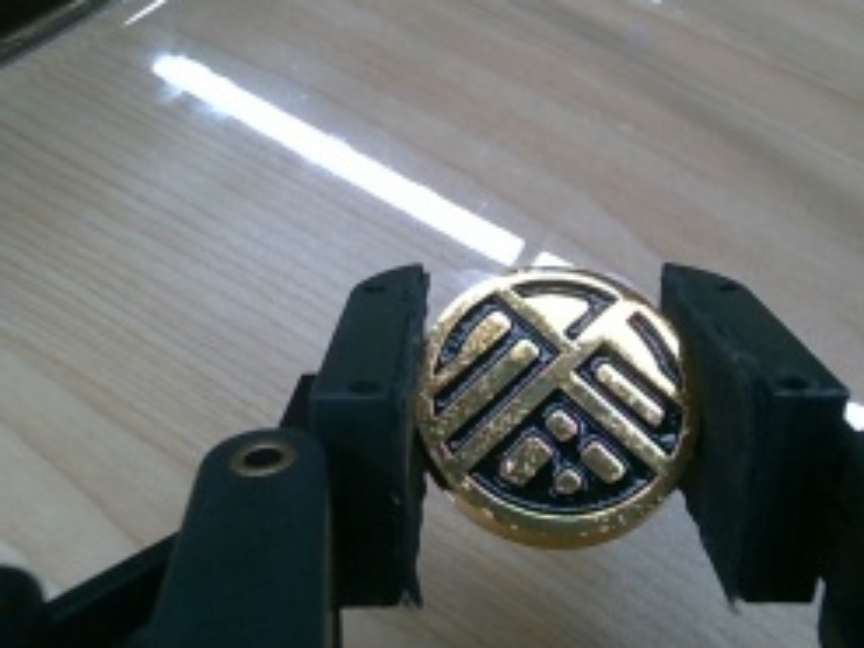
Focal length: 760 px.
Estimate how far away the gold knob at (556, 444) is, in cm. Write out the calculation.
Physical size ≈ 3.1 cm
Opposite edges: (556, 271), (556, 544)
Size in pixels = 544 - 271 = 273 px
Distance = focal length · physical size / size in pixels = 760 · 3.1 / 273 = 8.6 cm
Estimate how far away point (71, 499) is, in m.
0.132
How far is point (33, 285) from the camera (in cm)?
15.4
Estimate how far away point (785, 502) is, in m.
0.074
